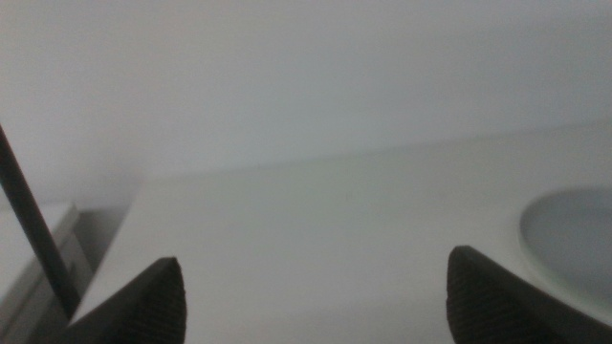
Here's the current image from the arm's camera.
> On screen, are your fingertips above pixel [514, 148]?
no
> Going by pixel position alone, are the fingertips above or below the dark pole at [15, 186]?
below
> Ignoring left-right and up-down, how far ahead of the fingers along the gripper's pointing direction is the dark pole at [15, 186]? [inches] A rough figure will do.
9 inches
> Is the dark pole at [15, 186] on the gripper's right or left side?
left
